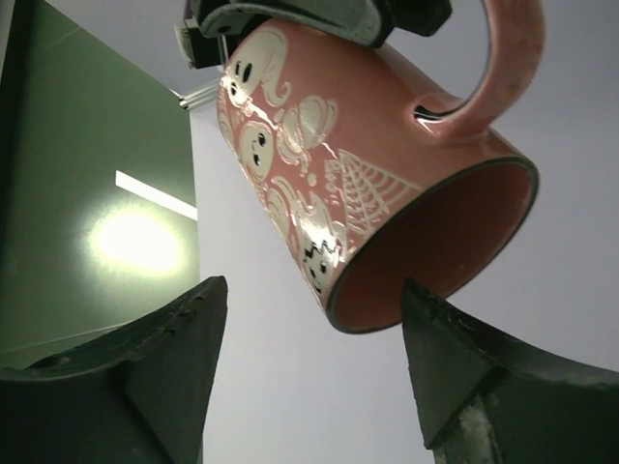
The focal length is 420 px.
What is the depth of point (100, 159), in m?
1.184
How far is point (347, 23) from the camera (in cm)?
13.7
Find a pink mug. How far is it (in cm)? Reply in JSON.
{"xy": [397, 188], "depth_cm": 11.8}
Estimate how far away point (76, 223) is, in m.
1.169
